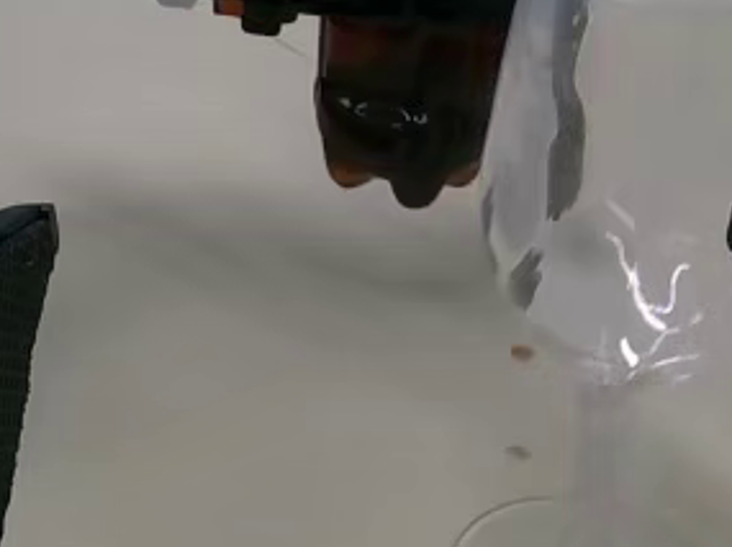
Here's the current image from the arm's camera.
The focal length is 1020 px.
### Quick check: how far is point (450, 545) from point (224, 6) in inches? Return JSON.
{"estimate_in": 7.0}

### Quick check: how far is point (242, 242) from point (414, 191) in inches? Return JSON.
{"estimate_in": 3.8}

### Quick check: how far is point (291, 312) from point (522, 517) in inches? Return JSON.
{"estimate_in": 4.4}

### What's farther from the viewpoint: point (291, 312) or point (473, 496)? Return JSON.
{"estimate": "point (291, 312)"}

### Estimate how far from the lens point (242, 242) is. In inches, please. Return JSON.
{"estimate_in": 16.3}

